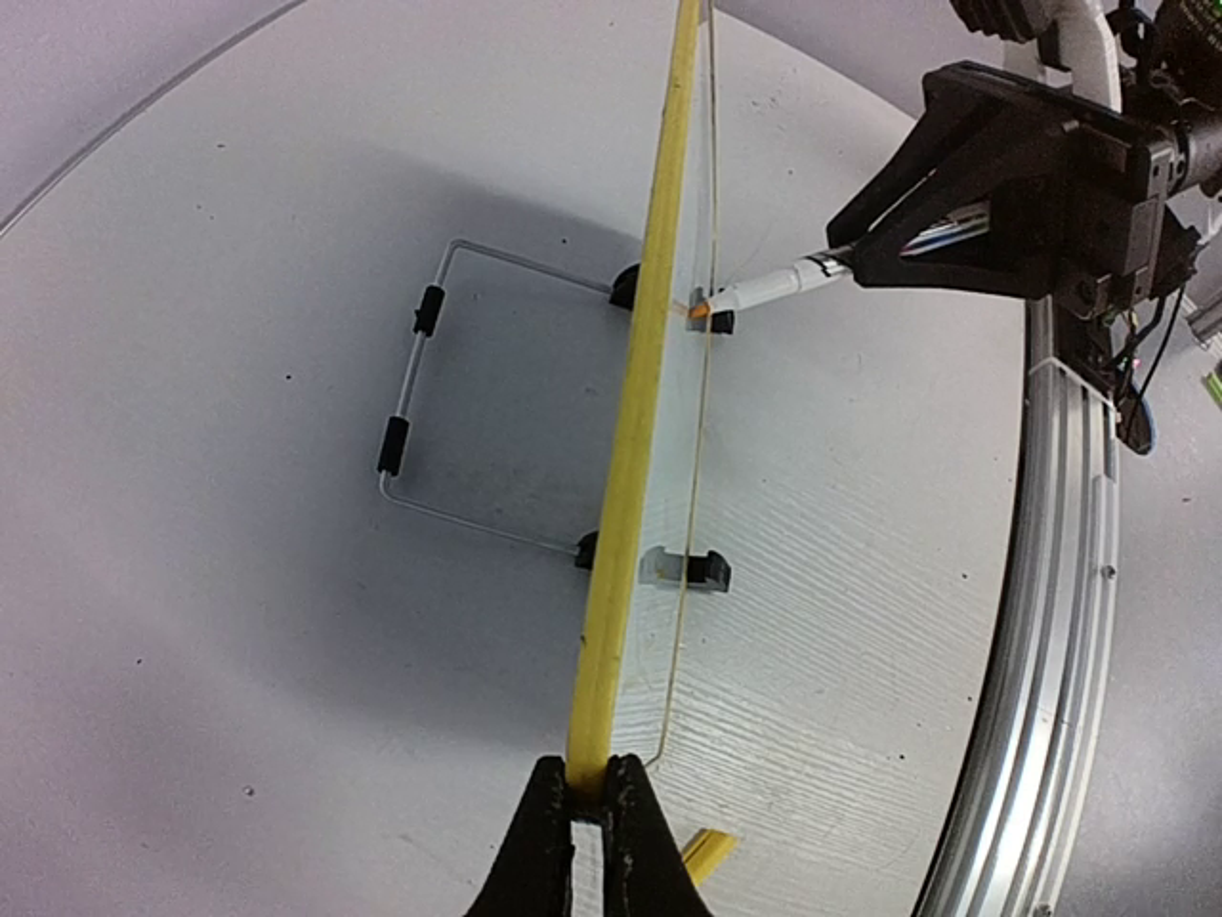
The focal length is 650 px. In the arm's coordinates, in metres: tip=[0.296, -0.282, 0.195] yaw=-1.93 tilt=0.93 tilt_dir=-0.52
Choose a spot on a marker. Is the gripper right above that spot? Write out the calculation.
Marker: at (821, 268)
Where the gripper would land: (504, 760)
Error right in the image ≈ 0.073 m
Error up in the image ≈ 0.134 m
Image right, in the arm's axes = (cos(yaw), sin(yaw)) = (cos(-1.93), sin(-1.93)) = (-0.352, -0.936)
Image up, in the arm's axes = (-sin(yaw), cos(yaw)) = (0.936, -0.352)
Move = error right × image right + error up × image up = 0.073 × (-0.352, -0.936) + 0.134 × (0.936, -0.352) = (0.100, -0.115) m
New position = tip + move = (0.296, -0.282) + (0.100, -0.115) = (0.396, -0.397) m
Length of the move = √(0.100² + (-0.115)²) = 0.152 m
Lined up (within 0.02 m)? 0.152 ≥ 0.02, so no
